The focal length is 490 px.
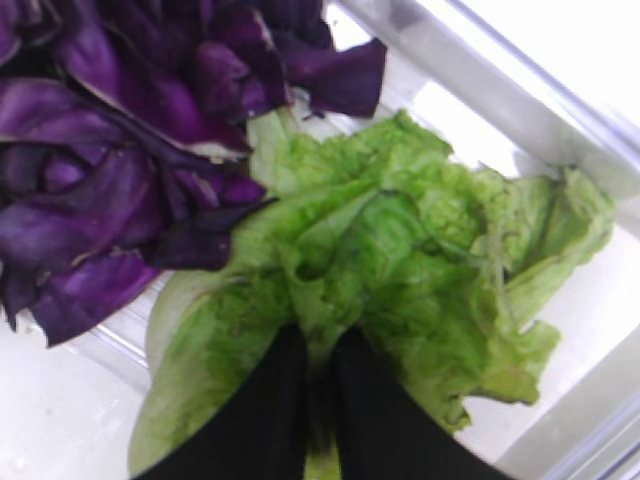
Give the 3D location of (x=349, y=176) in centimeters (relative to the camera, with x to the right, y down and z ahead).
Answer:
(0.6, -1.1, 11.5)

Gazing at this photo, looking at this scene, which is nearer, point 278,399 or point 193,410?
point 278,399

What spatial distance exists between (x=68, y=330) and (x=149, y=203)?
0.158 ft

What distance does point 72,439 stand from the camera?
0.155 metres

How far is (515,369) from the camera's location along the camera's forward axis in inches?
4.03

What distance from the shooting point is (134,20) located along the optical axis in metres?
0.098

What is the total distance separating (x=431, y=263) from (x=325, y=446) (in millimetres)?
45

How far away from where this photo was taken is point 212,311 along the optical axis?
0.391ft

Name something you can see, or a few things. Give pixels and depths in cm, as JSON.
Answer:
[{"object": "lettuce", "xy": [400, 260], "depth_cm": 10.8}]

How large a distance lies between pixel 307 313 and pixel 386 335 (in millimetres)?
18

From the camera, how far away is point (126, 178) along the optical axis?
0.115 metres

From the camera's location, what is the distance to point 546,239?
0.381ft

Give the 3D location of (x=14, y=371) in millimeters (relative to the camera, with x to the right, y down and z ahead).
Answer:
(-94, 45, 149)

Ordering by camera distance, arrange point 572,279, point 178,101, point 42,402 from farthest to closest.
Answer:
point 42,402, point 572,279, point 178,101

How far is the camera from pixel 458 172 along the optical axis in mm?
115

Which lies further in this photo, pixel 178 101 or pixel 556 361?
pixel 556 361

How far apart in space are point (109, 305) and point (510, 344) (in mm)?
99

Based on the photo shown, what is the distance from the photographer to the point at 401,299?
10.7cm
